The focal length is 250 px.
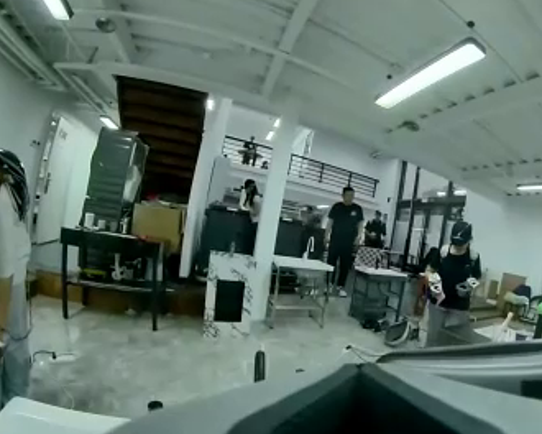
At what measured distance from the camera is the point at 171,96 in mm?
3578

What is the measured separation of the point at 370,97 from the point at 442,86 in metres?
0.88

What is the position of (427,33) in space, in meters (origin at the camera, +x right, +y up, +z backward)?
(1.111, 1.562, -1.529)

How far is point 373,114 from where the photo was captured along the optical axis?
3182 millimetres

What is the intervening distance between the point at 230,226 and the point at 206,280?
76.0 cm

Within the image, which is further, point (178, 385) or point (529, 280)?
point (529, 280)

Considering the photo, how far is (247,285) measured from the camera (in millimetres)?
2548

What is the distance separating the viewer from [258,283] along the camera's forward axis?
306.2 centimetres

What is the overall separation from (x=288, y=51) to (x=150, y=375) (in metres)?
2.85

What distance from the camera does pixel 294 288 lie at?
11.912 ft

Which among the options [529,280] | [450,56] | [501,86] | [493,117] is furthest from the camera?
[529,280]

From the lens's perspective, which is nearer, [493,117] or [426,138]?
[493,117]

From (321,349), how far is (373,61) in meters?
3.02

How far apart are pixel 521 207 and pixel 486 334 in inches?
219.18

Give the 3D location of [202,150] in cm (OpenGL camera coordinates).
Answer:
(-88.7, 84.5, -332.9)

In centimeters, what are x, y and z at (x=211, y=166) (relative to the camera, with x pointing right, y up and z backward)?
(-96.3, 79.2, -415.1)

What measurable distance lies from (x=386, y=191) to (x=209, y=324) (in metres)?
6.36

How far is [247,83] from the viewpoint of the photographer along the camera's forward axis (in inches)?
119.51

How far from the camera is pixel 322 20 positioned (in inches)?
73.10

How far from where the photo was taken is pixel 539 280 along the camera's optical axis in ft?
10.23

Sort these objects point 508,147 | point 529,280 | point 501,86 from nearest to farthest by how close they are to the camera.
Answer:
1. point 501,86
2. point 508,147
3. point 529,280

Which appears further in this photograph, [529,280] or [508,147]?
[529,280]

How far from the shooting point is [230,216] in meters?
3.36
